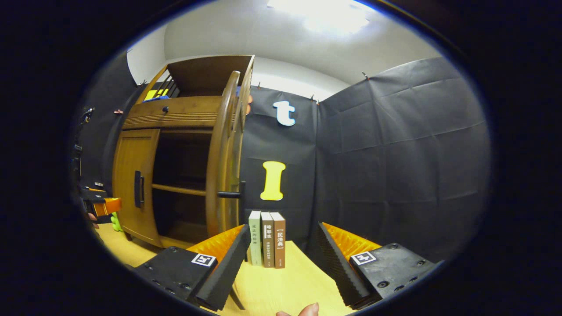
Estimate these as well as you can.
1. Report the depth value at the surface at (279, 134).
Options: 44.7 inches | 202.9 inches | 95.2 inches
44.7 inches
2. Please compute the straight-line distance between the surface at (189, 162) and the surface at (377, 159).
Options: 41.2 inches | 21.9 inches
41.2 inches
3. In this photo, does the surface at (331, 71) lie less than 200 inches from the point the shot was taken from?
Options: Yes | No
Yes
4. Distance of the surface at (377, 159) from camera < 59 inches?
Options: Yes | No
Yes
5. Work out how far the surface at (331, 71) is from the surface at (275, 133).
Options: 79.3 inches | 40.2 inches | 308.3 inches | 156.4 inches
79.3 inches
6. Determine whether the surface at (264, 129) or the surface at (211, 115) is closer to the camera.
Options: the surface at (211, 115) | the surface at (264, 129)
the surface at (211, 115)
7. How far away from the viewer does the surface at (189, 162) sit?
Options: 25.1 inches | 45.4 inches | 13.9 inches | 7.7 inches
25.1 inches
